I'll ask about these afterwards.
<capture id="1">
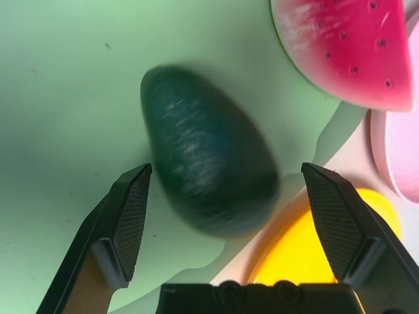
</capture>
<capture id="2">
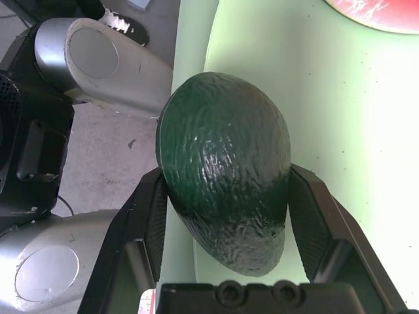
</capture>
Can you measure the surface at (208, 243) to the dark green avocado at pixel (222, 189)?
2.7 cm
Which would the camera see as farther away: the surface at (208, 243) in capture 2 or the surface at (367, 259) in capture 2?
the surface at (208, 243) in capture 2
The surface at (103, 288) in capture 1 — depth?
8.1 cm
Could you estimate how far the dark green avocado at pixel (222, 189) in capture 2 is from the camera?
9.5 cm
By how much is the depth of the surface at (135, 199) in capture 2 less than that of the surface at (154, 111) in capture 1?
2.3 cm
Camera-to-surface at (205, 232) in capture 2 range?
10.4 cm
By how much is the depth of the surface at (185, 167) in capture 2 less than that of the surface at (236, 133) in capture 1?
2.2 cm
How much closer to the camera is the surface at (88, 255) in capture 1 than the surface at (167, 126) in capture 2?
2.6 cm
